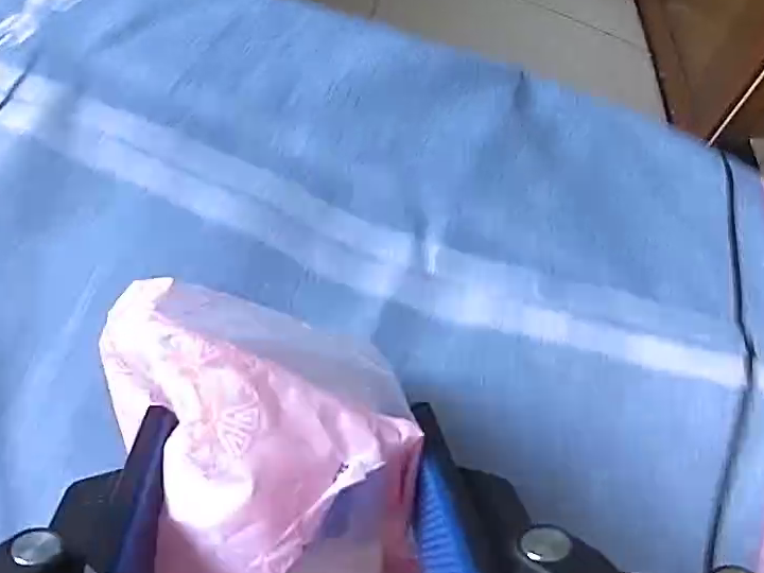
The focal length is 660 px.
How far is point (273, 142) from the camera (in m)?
0.210
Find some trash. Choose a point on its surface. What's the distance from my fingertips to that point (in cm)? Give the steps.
Where the fingertips would meet: at (299, 438), depth: about 12.9 cm
Trash: at (293, 453), depth: about 9.7 cm
Ahead = object depth - fingertip depth = 9.7 - 12.9 = -3.2 cm
Right of the fingertips: about -0.1 cm
Down from the fingertips: about -0.7 cm
Total distance = sqrt(ahead^2 + right^2 + down^2) = sqrt((-3.2)^2 + (-0.1)^2 + (-0.7)^2) = 3.3 cm
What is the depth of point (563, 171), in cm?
22.3
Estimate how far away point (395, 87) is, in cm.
23.5
